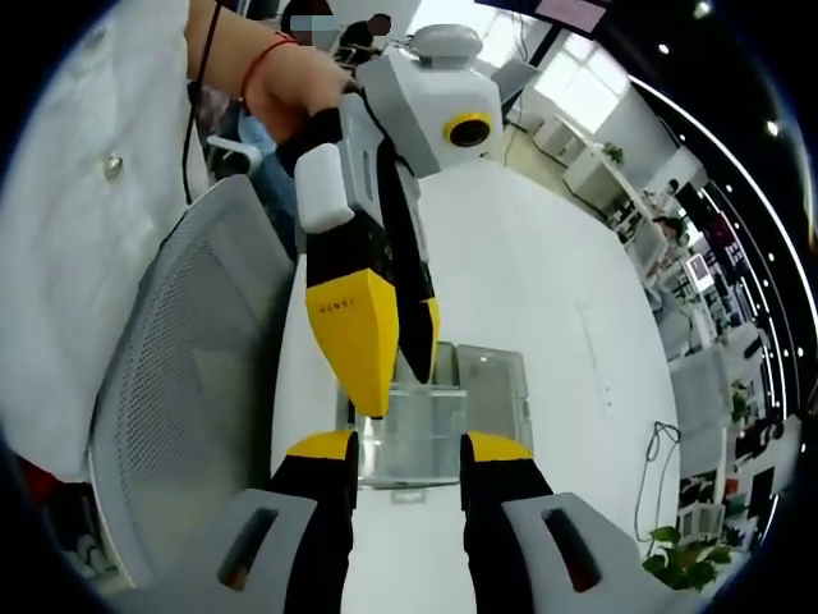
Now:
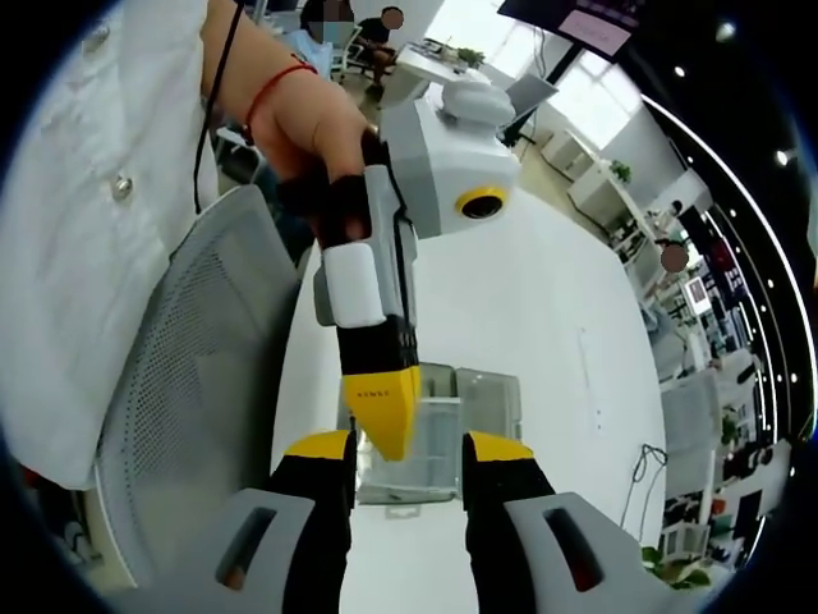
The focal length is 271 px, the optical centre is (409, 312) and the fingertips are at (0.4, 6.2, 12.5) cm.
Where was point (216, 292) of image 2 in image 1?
[210, 281]
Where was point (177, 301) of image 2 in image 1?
[170, 286]
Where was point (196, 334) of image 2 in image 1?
[191, 323]
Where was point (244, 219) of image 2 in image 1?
[236, 208]
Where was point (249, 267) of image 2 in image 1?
[243, 258]
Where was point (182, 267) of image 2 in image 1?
[174, 253]
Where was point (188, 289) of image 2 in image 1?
[181, 275]
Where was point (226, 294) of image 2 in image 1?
[221, 284]
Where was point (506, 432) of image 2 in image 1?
[513, 411]
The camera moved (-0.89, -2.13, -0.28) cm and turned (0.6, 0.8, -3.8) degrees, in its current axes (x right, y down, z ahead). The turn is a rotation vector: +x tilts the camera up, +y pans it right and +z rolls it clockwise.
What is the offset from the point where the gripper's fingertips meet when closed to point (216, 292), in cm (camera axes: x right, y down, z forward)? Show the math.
Same point in image 1: (210, 281)
Lens distortion: too large to triangulate
Depth: about 20.1 cm
Right of the camera: about -17.6 cm
Down from the camera: about -1.9 cm
From the fingertips = (right, down, depth) - fingertips = (-17.6, -1.9, 20.1) - (0.4, 6.2, 12.5) = (-18.0, -8.1, 7.6) cm
Would the fingertips close on that exact spot? no
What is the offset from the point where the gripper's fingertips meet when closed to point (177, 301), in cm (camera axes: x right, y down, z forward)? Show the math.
Same point in image 1: (170, 286)
Lens distortion: too large to triangulate
Depth: about 15.5 cm
Right of the camera: about -18.4 cm
Down from the camera: about -0.9 cm
From the fingertips = (right, down, depth) - fingertips = (-18.4, -0.9, 15.5) - (0.4, 6.2, 12.5) = (-18.8, -7.1, 3.0) cm
Would the fingertips close on that exact spot? no
